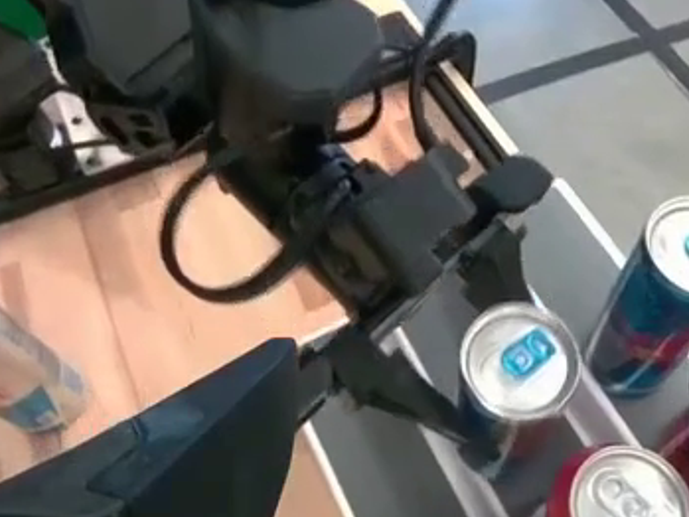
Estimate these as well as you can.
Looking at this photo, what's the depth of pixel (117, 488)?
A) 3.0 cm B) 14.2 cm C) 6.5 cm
C
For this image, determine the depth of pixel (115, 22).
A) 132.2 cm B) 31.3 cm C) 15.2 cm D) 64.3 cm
B
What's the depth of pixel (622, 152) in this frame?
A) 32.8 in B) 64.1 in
B
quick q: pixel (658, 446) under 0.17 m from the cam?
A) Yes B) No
B
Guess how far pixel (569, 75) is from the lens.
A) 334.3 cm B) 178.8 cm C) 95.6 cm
B
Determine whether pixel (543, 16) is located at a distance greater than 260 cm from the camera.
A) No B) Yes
A
